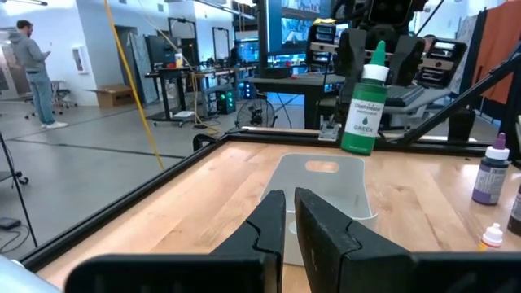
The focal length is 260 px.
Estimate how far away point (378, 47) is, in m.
0.279
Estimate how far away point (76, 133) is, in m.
4.332
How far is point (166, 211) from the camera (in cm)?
46.3
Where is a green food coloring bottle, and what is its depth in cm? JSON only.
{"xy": [364, 106], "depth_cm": 27.5}
